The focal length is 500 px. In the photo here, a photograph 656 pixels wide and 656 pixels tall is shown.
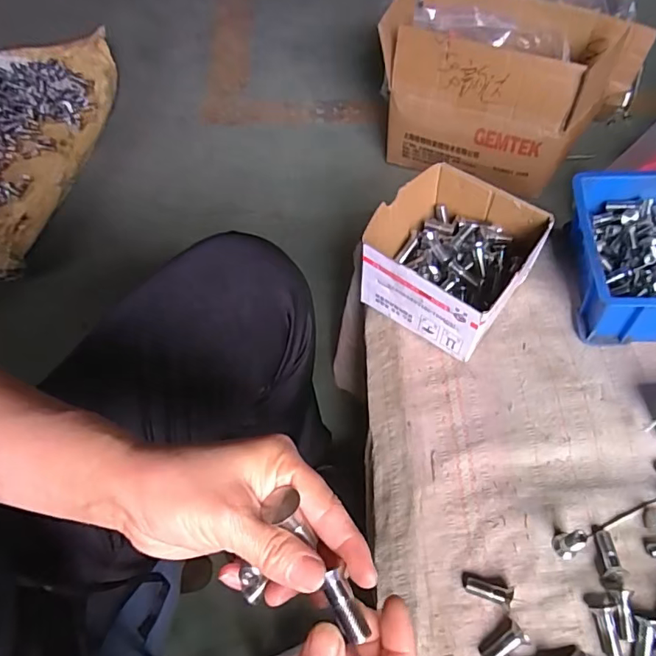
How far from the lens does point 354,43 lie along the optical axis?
1398 mm

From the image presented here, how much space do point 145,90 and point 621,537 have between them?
140.7cm

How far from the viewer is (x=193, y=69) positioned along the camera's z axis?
143.1 cm

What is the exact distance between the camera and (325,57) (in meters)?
1.424

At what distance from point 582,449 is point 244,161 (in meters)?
1.002

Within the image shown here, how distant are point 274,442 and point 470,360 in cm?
28.3

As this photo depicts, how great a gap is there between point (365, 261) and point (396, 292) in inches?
1.59

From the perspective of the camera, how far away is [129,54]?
147.7 centimetres

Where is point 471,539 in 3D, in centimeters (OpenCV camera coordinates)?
(11.7, 17.1, 38.4)

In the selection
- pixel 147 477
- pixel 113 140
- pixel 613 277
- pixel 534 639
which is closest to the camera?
pixel 147 477

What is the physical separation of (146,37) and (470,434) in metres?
1.538

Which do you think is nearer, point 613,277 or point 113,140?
point 613,277

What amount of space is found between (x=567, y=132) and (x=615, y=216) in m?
0.503

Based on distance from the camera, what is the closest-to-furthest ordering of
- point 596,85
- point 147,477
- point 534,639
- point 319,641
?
point 319,641, point 147,477, point 534,639, point 596,85

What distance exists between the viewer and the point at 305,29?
4.933 ft

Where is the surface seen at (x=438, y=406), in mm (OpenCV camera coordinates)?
(104, 74, 454)

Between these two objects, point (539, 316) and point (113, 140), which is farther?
point (113, 140)

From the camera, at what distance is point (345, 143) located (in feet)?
4.014

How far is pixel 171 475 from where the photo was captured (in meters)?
0.232

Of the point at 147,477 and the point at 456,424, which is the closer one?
the point at 147,477

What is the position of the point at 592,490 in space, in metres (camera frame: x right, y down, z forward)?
(0.228, 0.140, 0.401)

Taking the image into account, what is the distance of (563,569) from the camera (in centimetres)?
36.6

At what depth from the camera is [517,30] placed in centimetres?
102.1
